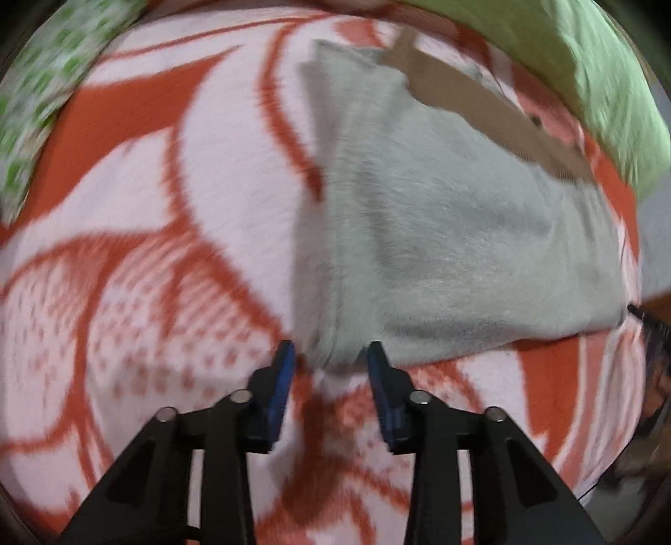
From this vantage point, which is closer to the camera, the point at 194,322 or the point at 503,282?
the point at 194,322

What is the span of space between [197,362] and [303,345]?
0.061 m

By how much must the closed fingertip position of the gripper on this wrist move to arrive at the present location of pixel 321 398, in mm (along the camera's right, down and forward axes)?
(-5, 31, 4)

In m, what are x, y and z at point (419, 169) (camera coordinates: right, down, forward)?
(0.054, -0.069, 0.142)

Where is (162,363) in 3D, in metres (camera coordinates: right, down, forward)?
(-0.095, 0.046, 0.119)

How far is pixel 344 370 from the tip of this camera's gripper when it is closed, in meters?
0.021

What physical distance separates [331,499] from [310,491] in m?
0.015

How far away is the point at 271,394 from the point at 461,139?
211mm

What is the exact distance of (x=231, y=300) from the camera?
0.449 ft

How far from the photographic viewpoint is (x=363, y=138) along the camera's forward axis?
0.134 meters

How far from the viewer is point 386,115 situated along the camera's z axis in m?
0.143

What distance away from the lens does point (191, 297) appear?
132 millimetres

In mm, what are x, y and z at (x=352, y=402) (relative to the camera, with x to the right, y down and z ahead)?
(13, 69, 138)

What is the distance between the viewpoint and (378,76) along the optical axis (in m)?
0.148

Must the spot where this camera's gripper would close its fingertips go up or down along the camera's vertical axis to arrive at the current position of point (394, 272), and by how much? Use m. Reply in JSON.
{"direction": "up", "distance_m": 0.040}

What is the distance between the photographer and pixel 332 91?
0.491ft

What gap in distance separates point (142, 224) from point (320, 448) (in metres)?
0.175

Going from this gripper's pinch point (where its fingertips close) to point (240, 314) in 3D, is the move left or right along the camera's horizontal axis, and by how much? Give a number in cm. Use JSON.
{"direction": "left", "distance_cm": 4.9}

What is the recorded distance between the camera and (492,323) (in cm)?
14.2

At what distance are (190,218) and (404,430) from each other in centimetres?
15.6

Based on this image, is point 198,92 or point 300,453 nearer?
point 300,453

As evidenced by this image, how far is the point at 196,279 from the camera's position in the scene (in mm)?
135

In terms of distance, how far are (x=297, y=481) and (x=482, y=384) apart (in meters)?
0.141

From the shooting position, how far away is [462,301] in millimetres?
140

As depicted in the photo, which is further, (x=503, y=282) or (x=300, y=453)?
(x=503, y=282)
